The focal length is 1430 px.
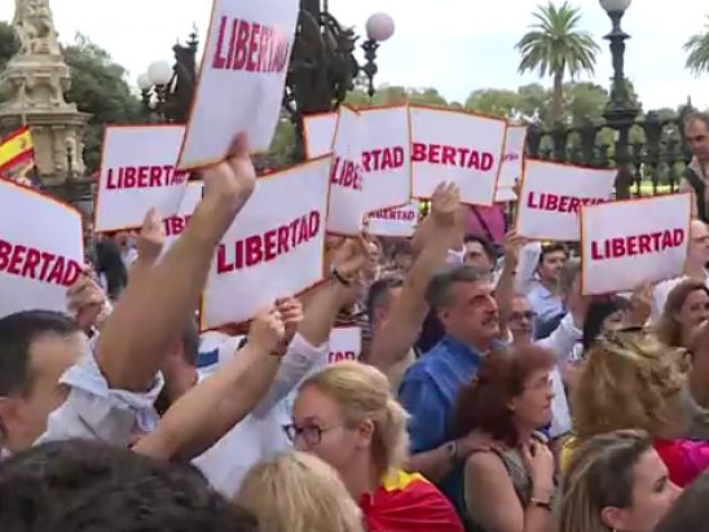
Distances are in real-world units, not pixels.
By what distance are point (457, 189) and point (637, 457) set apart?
9.64ft

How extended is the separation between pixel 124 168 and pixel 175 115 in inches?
616

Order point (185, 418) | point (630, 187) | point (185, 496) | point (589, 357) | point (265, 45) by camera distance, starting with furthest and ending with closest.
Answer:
point (630, 187)
point (589, 357)
point (265, 45)
point (185, 418)
point (185, 496)

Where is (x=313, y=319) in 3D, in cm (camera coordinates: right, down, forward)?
(-13, 16, 444)

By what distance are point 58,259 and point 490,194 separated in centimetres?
332

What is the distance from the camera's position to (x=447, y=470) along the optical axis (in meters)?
4.31

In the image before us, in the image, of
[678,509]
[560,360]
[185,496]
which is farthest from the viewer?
[560,360]

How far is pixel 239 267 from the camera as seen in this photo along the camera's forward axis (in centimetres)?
417

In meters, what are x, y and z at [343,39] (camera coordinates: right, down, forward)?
(-0.15, -3.00, 18.94)

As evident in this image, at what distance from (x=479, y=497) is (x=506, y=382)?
14.3 inches

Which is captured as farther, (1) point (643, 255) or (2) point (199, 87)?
(1) point (643, 255)

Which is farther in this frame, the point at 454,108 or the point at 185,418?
the point at 454,108

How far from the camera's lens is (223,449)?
4090 mm

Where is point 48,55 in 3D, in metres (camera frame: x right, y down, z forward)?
(-7.03, -4.84, 32.90)

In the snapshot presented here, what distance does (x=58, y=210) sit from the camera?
505 cm

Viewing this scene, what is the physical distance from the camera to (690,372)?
544 cm

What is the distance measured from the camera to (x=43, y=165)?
1162 inches

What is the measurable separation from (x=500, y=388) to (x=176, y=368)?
106 cm

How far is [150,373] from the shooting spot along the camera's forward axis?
2976 mm

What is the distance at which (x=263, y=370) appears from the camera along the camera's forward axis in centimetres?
339

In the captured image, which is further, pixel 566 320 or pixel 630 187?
pixel 630 187

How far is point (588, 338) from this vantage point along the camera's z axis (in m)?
6.96

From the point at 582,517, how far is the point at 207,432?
33.7 inches
